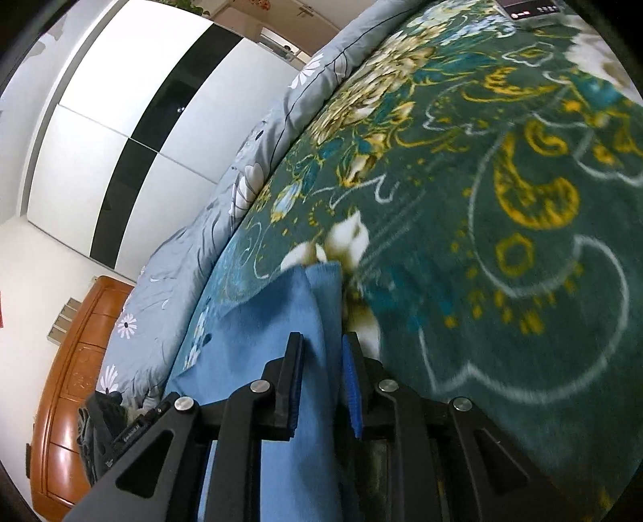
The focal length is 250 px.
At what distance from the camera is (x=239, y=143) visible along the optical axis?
1.49 m

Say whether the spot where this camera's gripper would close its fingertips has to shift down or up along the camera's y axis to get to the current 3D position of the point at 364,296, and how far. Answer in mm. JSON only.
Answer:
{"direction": "up", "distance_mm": 25}

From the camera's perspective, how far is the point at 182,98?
45.72 inches

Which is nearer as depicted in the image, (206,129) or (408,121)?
(408,121)

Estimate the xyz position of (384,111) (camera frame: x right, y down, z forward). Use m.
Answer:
(0.065, -0.165, 0.202)

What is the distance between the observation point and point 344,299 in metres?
0.15

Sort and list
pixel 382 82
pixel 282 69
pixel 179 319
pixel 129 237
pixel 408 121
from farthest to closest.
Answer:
pixel 129 237
pixel 282 69
pixel 179 319
pixel 382 82
pixel 408 121

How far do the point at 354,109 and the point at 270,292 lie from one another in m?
0.26

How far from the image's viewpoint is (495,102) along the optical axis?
95 millimetres

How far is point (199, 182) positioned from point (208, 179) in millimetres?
74

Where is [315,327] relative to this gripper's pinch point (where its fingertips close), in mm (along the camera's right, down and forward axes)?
(-3, -9, -1)

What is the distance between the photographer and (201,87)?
1.17m

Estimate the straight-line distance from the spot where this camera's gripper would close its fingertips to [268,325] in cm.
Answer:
4.8

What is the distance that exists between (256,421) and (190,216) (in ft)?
6.25

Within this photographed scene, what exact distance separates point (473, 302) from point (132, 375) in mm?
1020

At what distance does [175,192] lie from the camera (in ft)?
4.92

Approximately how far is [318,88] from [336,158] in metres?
0.26

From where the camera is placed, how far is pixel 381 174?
16.5 cm

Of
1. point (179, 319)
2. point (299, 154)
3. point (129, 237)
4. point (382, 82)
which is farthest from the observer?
point (129, 237)

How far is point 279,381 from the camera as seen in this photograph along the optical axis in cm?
8.3

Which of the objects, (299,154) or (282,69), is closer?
(299,154)

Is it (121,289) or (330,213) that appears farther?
(121,289)

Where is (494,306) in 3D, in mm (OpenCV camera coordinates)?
(66, 12, 76)

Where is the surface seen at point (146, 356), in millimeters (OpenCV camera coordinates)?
(-599, 281, 662)

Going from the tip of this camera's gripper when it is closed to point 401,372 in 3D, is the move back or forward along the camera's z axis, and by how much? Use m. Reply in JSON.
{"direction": "back", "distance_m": 0.031}

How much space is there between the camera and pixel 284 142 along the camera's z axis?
40.9 centimetres

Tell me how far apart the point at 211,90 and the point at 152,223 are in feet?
3.54
